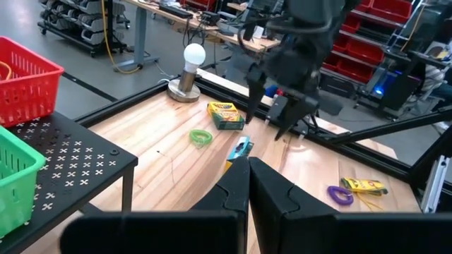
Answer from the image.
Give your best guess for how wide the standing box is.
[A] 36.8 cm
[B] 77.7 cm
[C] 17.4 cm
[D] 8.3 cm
[D] 8.3 cm

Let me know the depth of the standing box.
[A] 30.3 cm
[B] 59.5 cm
[B] 59.5 cm

